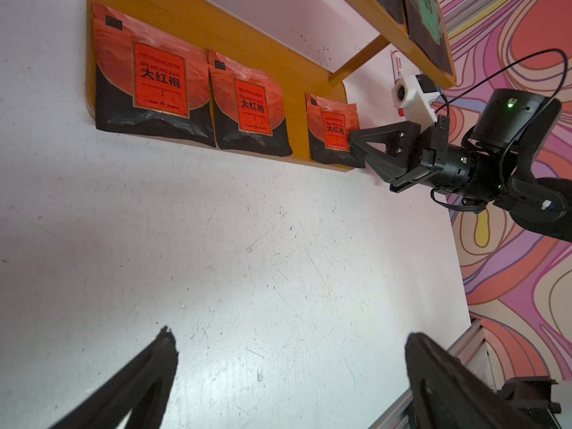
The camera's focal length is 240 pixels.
How far away does pixel [61, 126] sit from the point where this was shot? Reply in plain English.
=> In this image, the depth of pixel [61, 126] is roughly 6.0 inches.
Find the distance between pixel [151, 219] and the camera. Reply in plain English.
=> Pixel [151, 219] sits 6.9 inches from the camera.
Between pixel [226, 113] and pixel [250, 105], what's the distance? Reply in plain English.
=> Going straight from pixel [226, 113] to pixel [250, 105] covers 1.1 inches.
how far away is pixel [226, 113] from the camera in this shot
Reply in plain English.
=> The z-distance from the camera to pixel [226, 113] is 8.5 inches.
